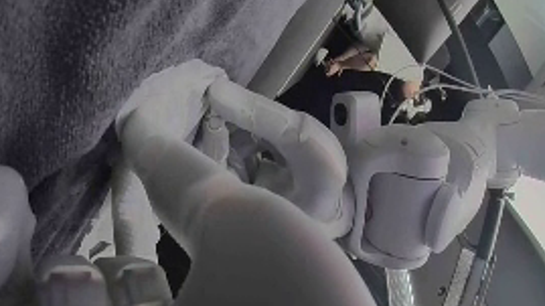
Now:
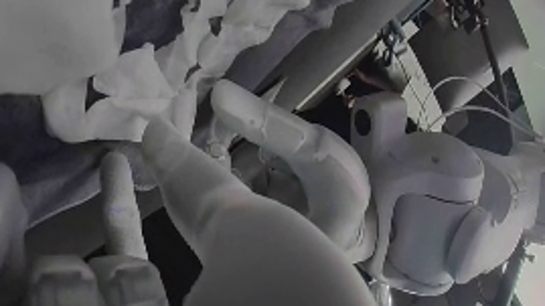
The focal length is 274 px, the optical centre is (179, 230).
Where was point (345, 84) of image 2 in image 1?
[323, 53]
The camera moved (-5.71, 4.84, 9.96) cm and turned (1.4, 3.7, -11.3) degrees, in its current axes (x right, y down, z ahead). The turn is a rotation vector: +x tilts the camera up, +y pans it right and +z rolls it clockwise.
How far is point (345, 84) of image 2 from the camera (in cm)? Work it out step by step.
Same point in image 1: (323, 53)
Lens distortion: too large to triangulate
Estimated depth ≈ 142.7 cm
